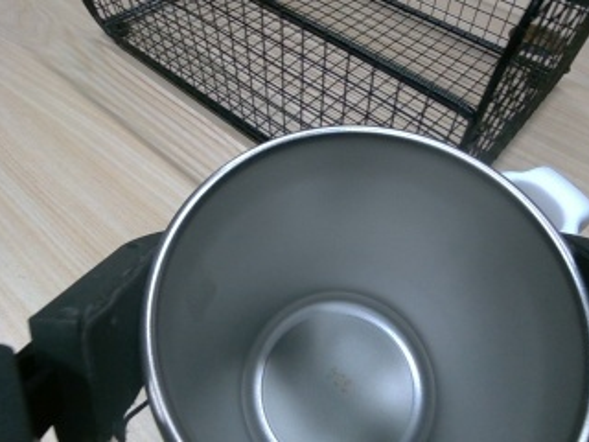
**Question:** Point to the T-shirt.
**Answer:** T-shirt not visible

**Question:** distance between the spot at (126, 238) and the spot at (227, 109), in cm? Digits only.
**Answer:** 11.1

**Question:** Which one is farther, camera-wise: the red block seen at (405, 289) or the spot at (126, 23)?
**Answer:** No red block visible

**Question:** At which pixel can you see the basket, and how far away, in cm?
**Answer:** (376, 65), 15.9 centimeters

